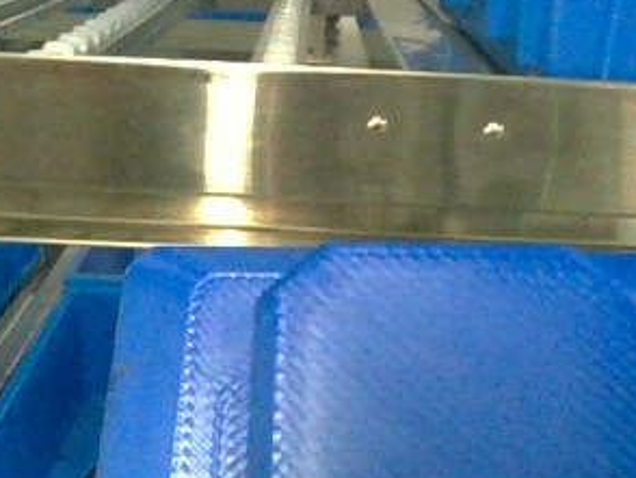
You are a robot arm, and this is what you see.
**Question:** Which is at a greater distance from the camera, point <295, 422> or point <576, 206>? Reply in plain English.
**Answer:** Between point <295, 422> and point <576, 206>, the greater distance from the camera belongs to point <576, 206>.

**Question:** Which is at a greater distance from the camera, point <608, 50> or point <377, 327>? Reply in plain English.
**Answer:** Between point <608, 50> and point <377, 327>, the greater distance from the camera belongs to point <608, 50>.

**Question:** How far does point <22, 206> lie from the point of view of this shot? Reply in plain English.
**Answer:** The camera's distance to point <22, 206> comes out to 45.6 cm.

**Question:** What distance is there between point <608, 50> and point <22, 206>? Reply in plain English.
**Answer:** The vector from point <608, 50> to point <22, 206> has a length of 30.6 cm.

